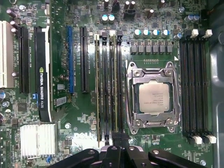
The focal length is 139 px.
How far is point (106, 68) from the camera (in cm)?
19.5
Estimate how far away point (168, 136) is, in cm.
20.1
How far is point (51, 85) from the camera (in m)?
0.123
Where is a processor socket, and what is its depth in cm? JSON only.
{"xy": [153, 98], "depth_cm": 19.3}
